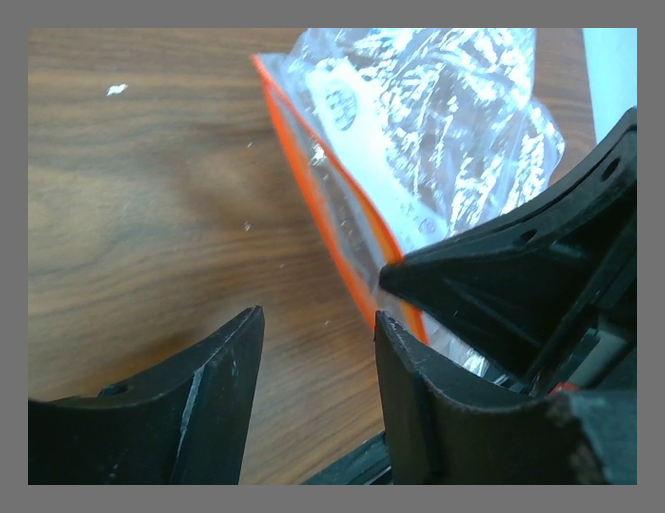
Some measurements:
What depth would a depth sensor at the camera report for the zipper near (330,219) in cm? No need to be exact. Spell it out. Nineteen centimetres
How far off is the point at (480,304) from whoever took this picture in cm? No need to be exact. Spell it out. Sixteen centimetres
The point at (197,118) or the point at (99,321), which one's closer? The point at (99,321)
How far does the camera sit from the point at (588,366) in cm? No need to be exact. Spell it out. Twelve centimetres
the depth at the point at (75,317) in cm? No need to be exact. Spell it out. Sixteen centimetres
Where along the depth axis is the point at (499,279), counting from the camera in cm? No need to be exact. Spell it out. Fifteen centimetres
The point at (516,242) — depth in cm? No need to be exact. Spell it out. Thirteen centimetres
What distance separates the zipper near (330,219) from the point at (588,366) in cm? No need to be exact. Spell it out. Thirteen centimetres
